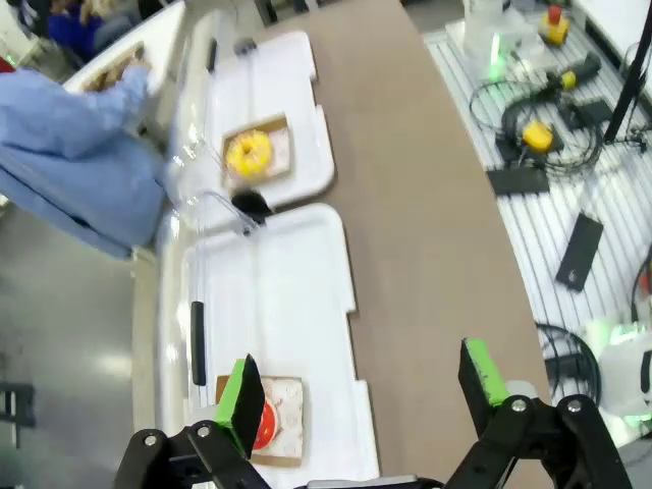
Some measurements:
Depth to the spot at (x=215, y=49), please.
[a] 112.3 centimetres
[b] 56.3 centimetres
-> b
Where along the depth axis is the spot at (x=539, y=352), counting from the camera?
[a] 43.3 centimetres
[b] 142.8 centimetres
[c] 259.5 centimetres
[d] 78.6 centimetres
-> a
How much distance separates the camera from the spot at (x=299, y=50)?
[a] 35.8 centimetres
[b] 16.6 centimetres
[c] 77.3 centimetres
-> c
Estimate the camera's range to the spot at (x=167, y=333).
[a] 40.9 centimetres
[b] 66.6 centimetres
[c] 25.2 centimetres
-> a
What distance is the spot at (x=553, y=23) from the camera at?
[a] 68.6 centimetres
[b] 161.6 centimetres
[c] 105.3 centimetres
[d] 44.7 centimetres
-> a
